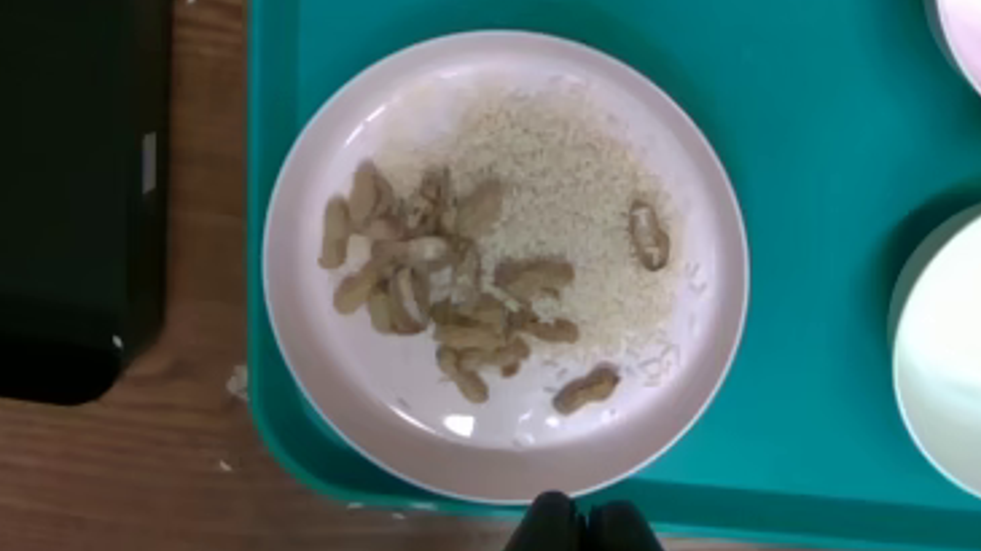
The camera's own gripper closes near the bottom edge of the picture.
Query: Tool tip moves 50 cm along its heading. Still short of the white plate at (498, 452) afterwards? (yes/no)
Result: no
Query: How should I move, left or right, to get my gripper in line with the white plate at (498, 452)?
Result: left
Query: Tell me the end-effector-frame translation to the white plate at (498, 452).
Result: 3.8 cm left, 17.1 cm down, 21.4 cm forward
